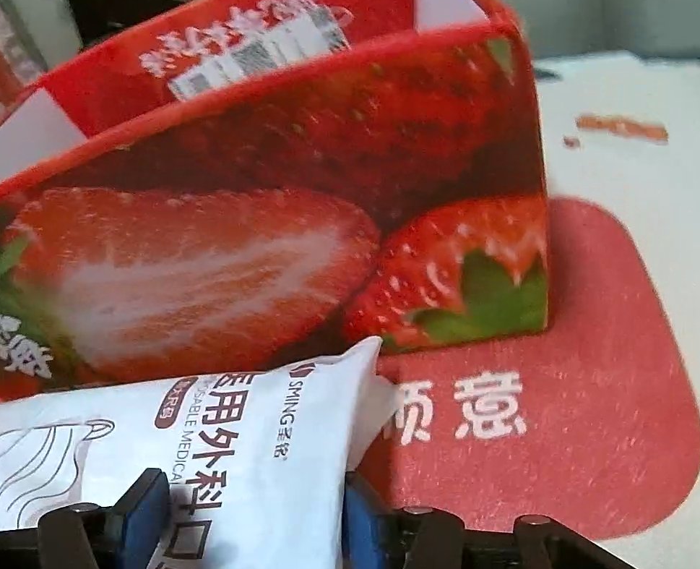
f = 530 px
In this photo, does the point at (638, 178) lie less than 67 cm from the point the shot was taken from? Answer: Yes.
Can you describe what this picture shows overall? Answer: A black gripper is at a white packet printed with Chinese text and a line drawing of a mask. Behind it stands a red box decorated with pictures of strawberries. They are on a pale surface with a red rounded patch that has white characters on it.
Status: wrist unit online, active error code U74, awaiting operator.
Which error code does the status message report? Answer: The status message reports error code U74.
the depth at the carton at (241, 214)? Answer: Looks like 18.1 cm.
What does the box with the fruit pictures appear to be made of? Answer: It appears to be made of printed cardboard.
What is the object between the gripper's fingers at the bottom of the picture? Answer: It is a white packet of medical surgical masks.
